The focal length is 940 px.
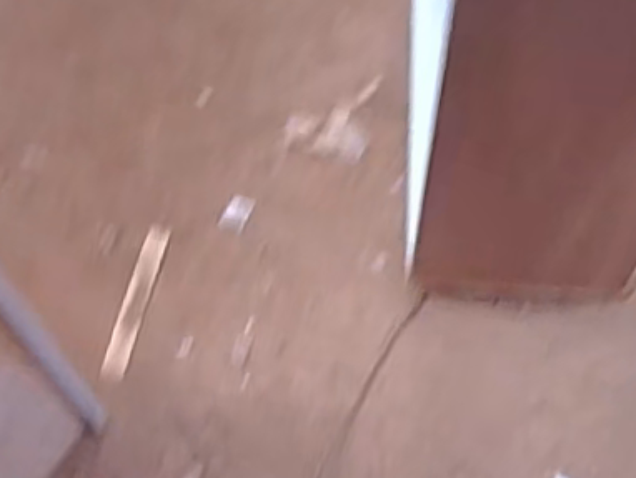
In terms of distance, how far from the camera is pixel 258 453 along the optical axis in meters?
1.554

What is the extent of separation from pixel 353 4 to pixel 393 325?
84.9cm

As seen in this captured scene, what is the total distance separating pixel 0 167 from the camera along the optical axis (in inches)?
75.05

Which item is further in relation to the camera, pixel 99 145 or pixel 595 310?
pixel 99 145

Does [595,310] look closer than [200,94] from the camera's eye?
Yes

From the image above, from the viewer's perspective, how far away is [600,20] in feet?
3.502

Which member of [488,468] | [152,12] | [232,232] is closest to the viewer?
[488,468]

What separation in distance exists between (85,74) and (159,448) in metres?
0.845

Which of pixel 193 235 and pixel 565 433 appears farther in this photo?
pixel 193 235

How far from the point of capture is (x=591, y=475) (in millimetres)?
1514

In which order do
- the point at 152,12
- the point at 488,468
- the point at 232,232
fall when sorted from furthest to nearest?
the point at 152,12 → the point at 232,232 → the point at 488,468

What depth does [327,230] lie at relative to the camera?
5.860 ft

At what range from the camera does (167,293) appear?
5.741 ft

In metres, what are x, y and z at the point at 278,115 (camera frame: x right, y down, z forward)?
(-0.078, -0.249, 1.917)

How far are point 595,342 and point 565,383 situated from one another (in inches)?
3.89

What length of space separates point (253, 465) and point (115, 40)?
1003 millimetres

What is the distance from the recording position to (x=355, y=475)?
152.6 centimetres

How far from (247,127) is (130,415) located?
2.066 ft

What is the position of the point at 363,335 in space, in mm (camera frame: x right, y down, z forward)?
(82, 172, 1664)

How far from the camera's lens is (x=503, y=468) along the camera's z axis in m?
1.527

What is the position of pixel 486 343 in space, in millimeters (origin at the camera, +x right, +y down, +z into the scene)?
(301, 187, 1650)

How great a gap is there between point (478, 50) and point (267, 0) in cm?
106.7

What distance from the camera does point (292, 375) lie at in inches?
63.93
